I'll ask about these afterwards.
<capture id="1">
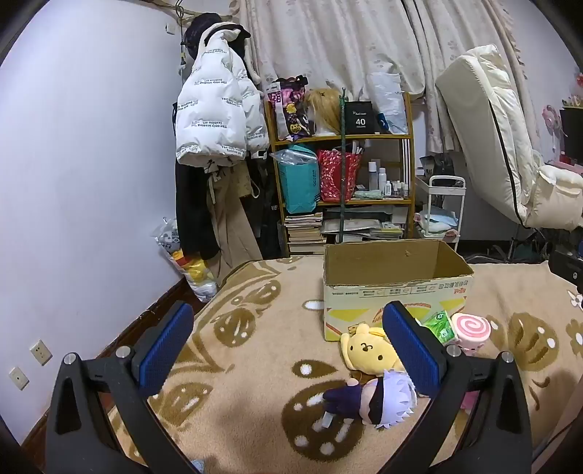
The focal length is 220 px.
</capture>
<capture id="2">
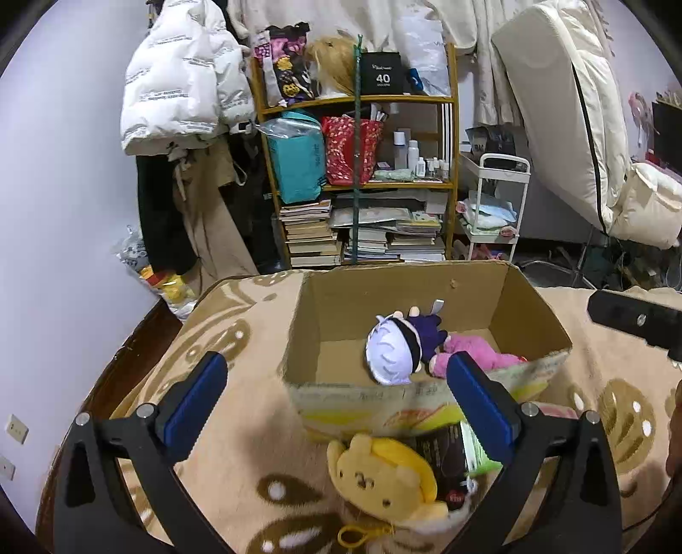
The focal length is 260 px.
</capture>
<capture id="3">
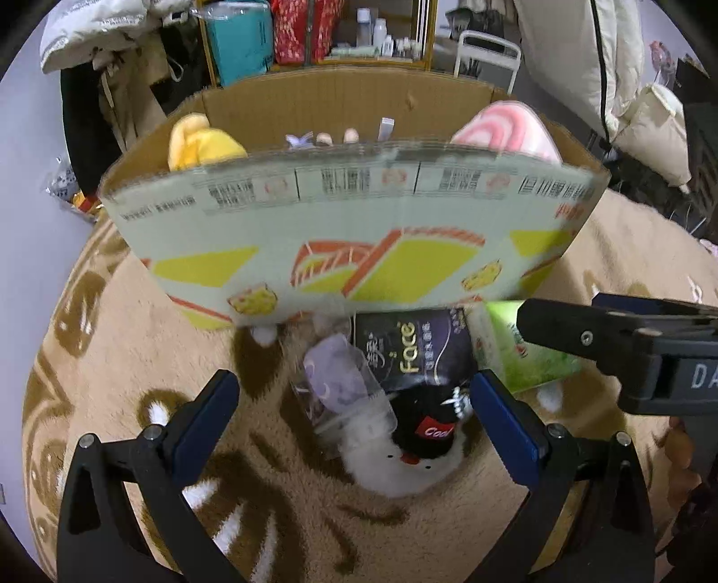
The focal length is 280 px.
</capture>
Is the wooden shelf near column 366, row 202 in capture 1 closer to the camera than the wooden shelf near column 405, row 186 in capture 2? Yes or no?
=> no
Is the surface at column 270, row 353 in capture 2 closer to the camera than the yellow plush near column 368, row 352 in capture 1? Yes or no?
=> no
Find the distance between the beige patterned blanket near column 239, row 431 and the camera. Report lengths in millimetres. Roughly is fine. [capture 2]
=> 238 millimeters
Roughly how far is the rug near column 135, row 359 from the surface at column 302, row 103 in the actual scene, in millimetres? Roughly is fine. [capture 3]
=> 224 millimeters
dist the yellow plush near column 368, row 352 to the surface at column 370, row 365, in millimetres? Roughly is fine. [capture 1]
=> 18 millimeters
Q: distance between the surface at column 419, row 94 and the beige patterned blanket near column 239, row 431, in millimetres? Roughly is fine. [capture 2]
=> 1013 millimeters
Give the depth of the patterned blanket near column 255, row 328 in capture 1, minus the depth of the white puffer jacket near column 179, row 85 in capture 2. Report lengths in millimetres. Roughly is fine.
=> -60 millimeters
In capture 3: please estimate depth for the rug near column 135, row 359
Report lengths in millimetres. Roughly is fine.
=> 146 millimeters
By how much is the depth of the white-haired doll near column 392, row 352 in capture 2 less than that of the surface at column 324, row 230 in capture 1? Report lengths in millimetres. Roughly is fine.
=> 906 millimeters
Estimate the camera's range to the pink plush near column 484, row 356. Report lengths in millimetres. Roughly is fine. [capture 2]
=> 237 millimeters
